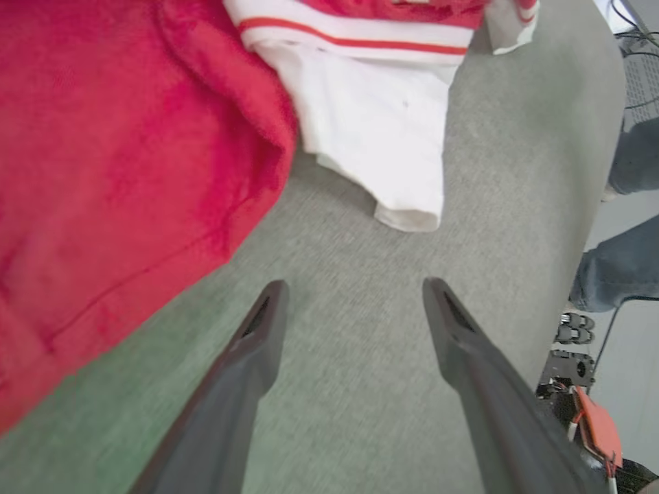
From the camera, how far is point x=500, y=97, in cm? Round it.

21 centimetres

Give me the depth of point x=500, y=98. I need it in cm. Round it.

21 centimetres

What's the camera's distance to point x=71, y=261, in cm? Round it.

11 centimetres

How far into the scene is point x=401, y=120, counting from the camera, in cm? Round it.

16 centimetres

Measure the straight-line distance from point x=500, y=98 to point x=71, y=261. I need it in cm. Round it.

24 centimetres

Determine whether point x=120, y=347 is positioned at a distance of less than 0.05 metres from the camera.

no

